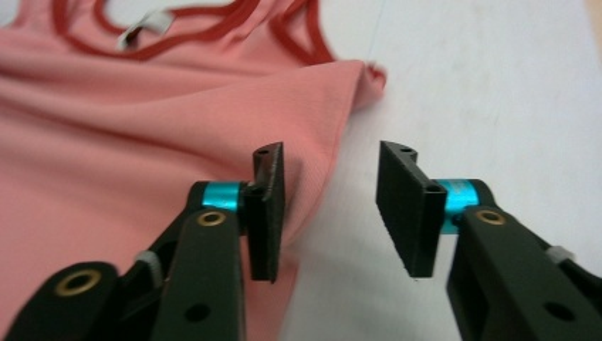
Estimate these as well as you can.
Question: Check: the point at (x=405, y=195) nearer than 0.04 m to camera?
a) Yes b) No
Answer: b

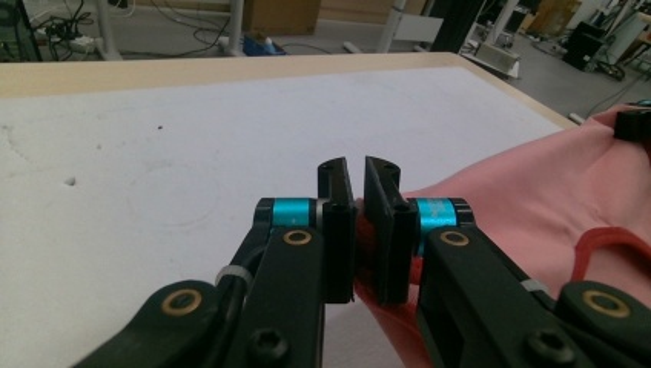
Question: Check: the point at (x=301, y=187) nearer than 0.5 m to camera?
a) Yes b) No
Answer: a

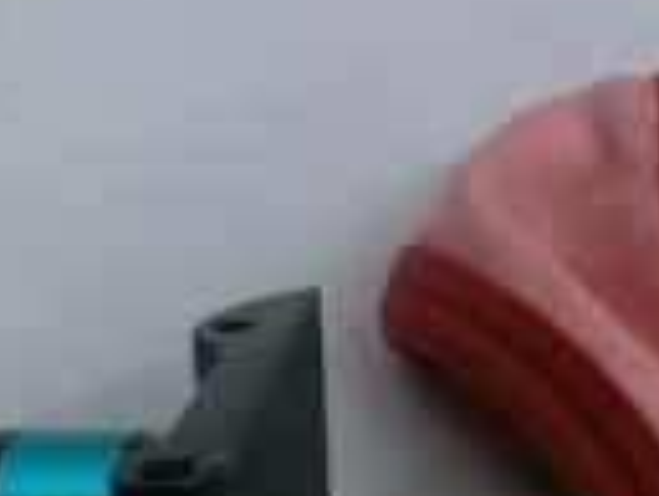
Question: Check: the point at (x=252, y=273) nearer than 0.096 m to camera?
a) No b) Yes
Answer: a

